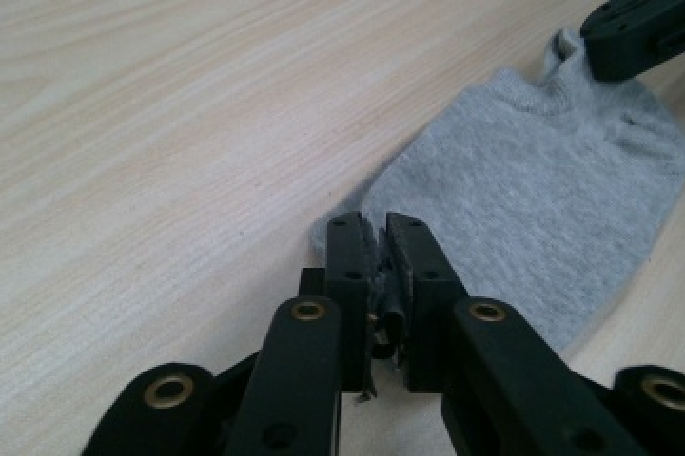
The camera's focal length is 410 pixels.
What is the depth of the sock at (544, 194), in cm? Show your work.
Actual size ≈ 8.3 cm
Endpoints: (442, 115), (636, 265)
Size in the image = √((636 - 442)² + (265 - 115)²) = 245 px
Distance from the camera = focal length × actual size / size in the image = 410 × 8.3 / 245 = 13.9 cm
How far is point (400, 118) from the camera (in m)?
0.169
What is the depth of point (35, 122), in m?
0.146
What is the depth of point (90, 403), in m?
0.108
